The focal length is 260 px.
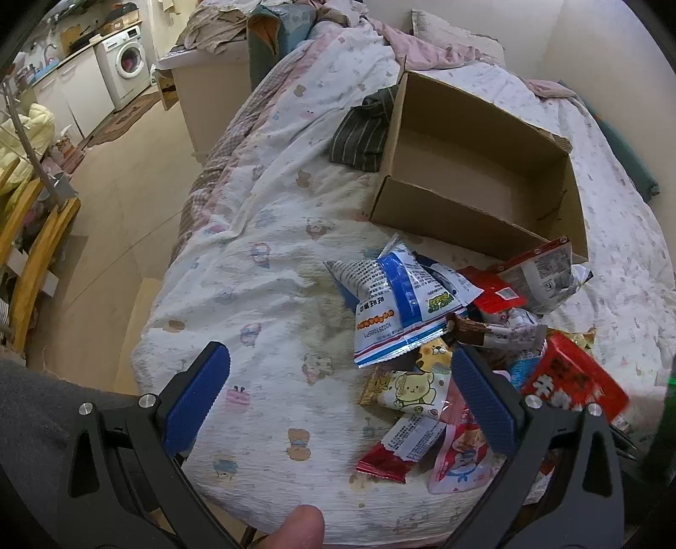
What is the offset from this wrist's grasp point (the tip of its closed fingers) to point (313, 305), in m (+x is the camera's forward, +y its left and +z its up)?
(0.111, 0.024, 0.003)

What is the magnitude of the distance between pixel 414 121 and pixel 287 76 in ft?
0.870

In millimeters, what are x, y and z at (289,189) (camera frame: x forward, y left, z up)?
(316, 64, 104)

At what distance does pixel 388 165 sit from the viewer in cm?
21.8

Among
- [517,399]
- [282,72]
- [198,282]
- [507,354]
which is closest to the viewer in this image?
[517,399]

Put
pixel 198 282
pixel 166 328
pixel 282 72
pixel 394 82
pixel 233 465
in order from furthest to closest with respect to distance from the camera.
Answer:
1. pixel 394 82
2. pixel 282 72
3. pixel 198 282
4. pixel 166 328
5. pixel 233 465

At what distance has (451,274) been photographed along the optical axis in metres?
0.226

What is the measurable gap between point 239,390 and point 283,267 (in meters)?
0.124

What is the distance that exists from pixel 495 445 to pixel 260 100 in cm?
54.2

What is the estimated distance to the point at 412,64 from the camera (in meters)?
0.612

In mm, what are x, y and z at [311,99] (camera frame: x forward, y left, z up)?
(377, 49, 295)

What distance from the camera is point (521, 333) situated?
0.166 metres

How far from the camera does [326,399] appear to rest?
19.6cm

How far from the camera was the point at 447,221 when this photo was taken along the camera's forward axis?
0.817ft

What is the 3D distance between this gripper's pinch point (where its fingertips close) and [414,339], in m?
0.088

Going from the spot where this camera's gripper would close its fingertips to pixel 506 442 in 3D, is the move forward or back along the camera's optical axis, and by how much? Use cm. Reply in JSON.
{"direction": "back", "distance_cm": 7.7}

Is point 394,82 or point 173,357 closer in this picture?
point 173,357

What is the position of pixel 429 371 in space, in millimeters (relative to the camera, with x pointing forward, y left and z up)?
(178, -68, -75)

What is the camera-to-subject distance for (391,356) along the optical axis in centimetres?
18.2

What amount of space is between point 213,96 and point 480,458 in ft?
3.276

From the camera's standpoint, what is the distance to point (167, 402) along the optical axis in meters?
0.061

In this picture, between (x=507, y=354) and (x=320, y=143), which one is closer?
(x=507, y=354)

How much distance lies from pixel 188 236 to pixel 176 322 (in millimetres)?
154

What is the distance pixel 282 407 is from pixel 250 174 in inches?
11.40

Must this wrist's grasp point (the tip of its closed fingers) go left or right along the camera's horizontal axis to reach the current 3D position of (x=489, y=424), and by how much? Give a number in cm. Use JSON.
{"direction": "right", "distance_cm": 5.1}

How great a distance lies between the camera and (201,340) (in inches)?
8.05

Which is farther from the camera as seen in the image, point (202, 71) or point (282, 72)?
point (202, 71)
